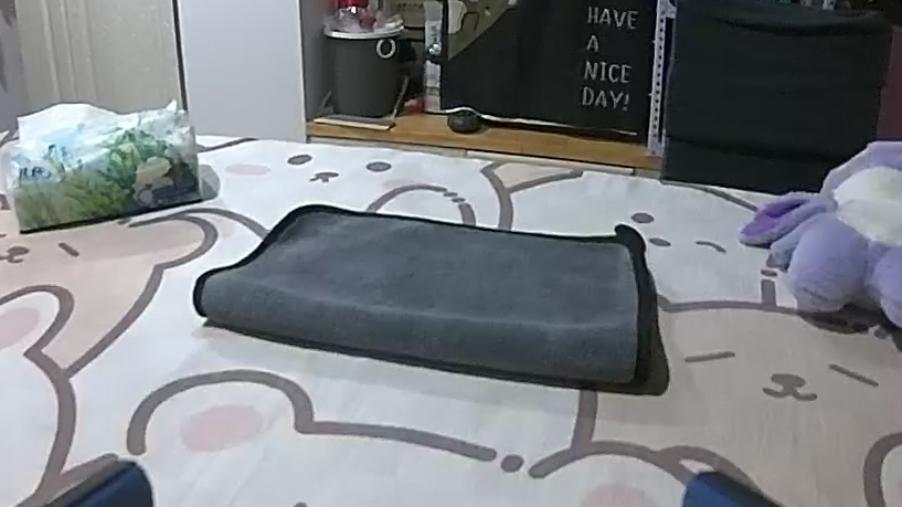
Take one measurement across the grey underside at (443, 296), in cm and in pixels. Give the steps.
Actual size ≈ 28.7 cm
Endpoints: (219, 272), (639, 317)
Size in the image = √((639 − 219)² + (317 − 272)²) = 422 px
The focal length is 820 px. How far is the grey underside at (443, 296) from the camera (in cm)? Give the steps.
Depth = focal length × actual size ÷ size in the image = 820 × 28.7 ÷ 422 = 55.8 cm
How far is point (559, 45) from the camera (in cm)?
225.0
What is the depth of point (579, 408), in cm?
47.6
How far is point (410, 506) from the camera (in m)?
0.407
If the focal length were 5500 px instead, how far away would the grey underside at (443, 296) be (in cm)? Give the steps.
Depth = focal length × actual size ÷ size in the image = 5500 × 28.7 ÷ 422 = 374.1 cm
